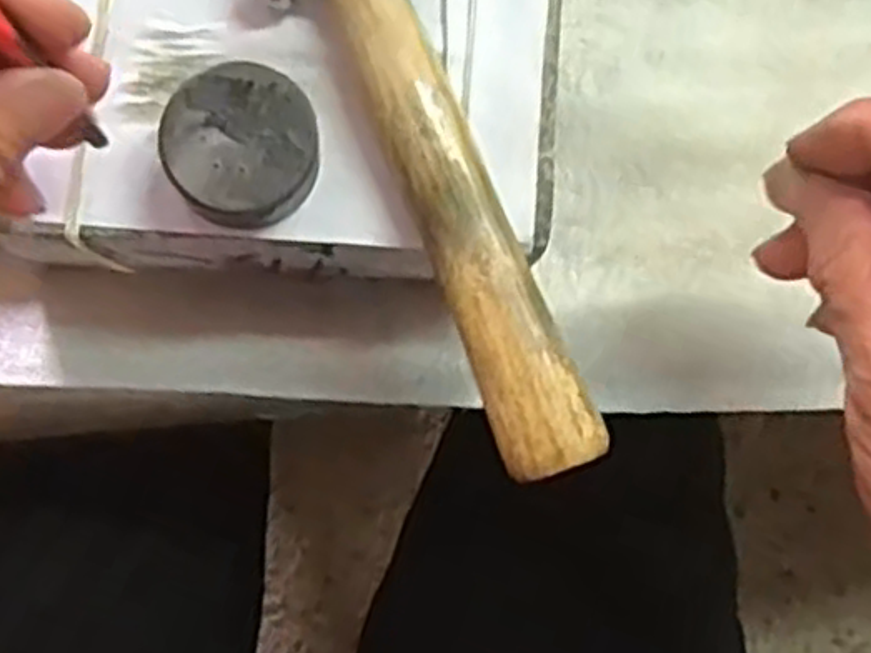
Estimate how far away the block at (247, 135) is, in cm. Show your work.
Opposite edges: (239, 61), (239, 231)
Physical span ≈ 4.2 cm
Span in the image = 231 - 61 = 170 px
Focal length ≈ 1060 px
Depth = focal length · physical span / span in the image = 1060 · 4.2 / 170 = 26.2 cm
